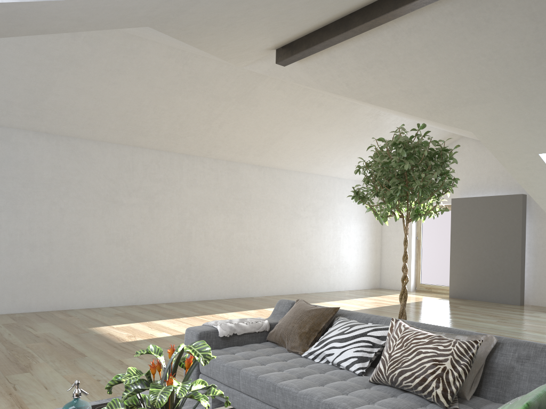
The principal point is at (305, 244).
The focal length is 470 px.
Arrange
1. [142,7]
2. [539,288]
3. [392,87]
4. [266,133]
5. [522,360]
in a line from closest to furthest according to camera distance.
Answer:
1. [522,360]
2. [142,7]
3. [392,87]
4. [266,133]
5. [539,288]

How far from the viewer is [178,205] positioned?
8.80 meters

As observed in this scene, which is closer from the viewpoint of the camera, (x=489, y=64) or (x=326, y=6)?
(x=326, y=6)

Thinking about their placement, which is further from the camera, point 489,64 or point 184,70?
point 184,70

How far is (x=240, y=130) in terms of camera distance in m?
8.51

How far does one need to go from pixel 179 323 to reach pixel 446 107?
4.66 meters

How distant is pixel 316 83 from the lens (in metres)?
6.69

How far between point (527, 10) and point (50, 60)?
217 inches

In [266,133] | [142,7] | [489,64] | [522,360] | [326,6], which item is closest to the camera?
[522,360]

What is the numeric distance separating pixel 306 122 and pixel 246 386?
6740mm

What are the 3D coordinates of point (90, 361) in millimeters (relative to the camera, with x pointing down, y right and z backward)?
(1104, -2005, -4415)

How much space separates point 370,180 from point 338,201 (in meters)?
8.12

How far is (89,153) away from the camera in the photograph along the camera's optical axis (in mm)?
7758

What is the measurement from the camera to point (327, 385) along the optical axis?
2.50 meters

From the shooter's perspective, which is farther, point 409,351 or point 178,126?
point 178,126

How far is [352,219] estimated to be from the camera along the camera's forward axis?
38.9 ft

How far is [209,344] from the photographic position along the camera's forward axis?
128 inches

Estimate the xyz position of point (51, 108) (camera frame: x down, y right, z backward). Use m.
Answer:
(-1.95, -3.66, -6.81)

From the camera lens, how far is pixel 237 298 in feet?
31.5

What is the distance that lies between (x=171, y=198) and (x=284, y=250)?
2.85 metres

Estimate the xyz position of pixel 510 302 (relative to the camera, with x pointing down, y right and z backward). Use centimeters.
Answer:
(119, 417, -963)

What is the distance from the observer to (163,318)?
693 centimetres

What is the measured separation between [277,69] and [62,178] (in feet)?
12.6
